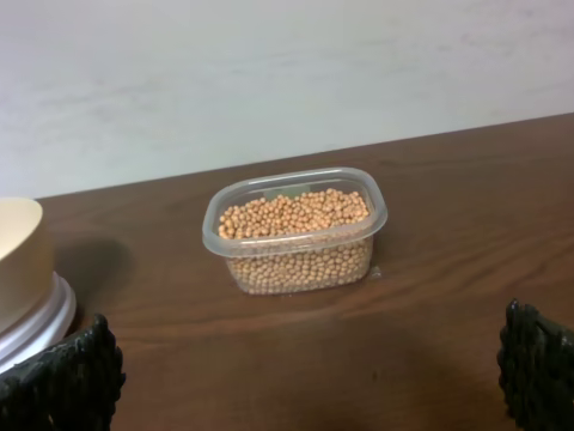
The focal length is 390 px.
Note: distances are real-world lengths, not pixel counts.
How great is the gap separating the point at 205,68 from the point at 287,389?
0.444 m

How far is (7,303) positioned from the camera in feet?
0.976

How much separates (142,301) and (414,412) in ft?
0.862

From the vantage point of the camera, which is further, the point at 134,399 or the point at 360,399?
the point at 134,399

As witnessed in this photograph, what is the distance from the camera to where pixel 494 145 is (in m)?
0.553

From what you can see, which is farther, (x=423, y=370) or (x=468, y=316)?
(x=468, y=316)

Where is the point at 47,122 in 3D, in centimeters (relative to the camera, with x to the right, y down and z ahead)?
(-34.9, -13.5, 57.3)

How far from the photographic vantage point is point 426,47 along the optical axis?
1.815 ft

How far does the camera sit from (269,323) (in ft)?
1.080

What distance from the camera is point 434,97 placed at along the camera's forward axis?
0.591 meters

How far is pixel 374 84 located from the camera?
1.889 feet

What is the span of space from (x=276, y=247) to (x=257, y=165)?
1.086 ft

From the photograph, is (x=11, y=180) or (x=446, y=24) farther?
(x=11, y=180)

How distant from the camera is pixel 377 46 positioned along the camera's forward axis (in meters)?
0.549

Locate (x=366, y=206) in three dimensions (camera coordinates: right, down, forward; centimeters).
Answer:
(7.3, -0.8, 35.4)

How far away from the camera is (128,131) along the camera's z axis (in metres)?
0.587

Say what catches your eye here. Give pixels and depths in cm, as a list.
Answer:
- scale (12, 345): 30.8 cm

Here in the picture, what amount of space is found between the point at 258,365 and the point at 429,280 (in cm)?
16.5
